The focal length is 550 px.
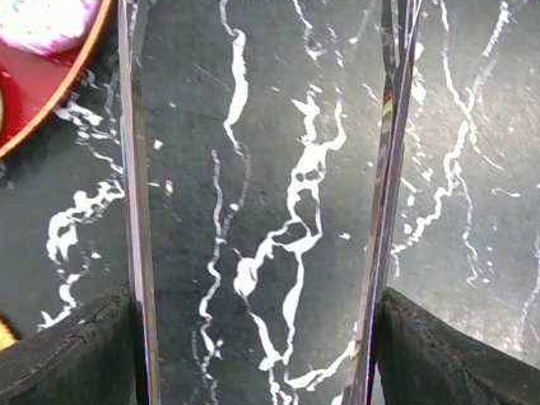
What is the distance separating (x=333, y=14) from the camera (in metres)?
0.29

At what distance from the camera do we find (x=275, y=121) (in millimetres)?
292

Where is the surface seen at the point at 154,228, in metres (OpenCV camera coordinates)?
(-0.063, 0.014, 0.300)

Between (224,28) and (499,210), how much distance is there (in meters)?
0.17

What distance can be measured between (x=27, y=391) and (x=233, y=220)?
0.22 metres

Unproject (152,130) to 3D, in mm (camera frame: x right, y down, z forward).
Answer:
(-63, -38, 299)

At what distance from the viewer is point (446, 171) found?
284mm

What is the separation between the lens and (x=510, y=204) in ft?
0.92

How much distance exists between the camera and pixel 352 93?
0.29 metres

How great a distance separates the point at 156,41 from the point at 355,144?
119 mm

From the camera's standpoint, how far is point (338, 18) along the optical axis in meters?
0.29

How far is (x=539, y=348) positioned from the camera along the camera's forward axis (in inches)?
11.11

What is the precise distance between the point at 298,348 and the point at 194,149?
4.75 inches

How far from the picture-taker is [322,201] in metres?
0.29

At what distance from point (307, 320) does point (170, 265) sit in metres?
0.08

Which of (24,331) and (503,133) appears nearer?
(503,133)

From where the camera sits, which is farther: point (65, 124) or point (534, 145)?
point (65, 124)

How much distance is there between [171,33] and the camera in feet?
0.97

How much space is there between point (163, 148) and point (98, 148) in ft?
0.12

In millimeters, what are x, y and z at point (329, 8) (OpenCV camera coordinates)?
(30, -99, 288)

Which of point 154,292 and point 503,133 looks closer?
point 503,133
